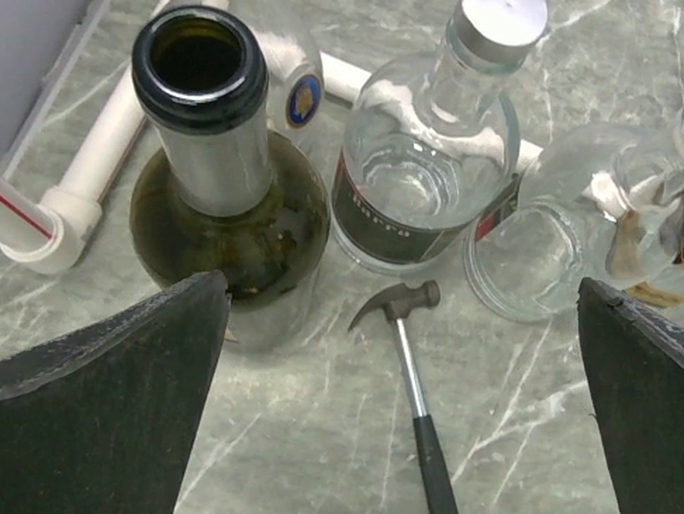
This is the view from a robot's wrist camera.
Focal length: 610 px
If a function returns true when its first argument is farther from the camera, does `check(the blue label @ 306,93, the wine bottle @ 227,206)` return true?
Yes
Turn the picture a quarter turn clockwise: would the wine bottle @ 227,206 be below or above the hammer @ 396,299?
Above
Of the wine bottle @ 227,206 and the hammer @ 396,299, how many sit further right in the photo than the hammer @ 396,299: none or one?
None
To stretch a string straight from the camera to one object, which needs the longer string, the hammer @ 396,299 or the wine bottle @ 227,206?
The hammer
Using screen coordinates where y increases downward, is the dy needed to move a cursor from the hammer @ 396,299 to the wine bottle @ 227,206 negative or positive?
Negative
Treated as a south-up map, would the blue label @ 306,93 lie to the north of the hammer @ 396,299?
No
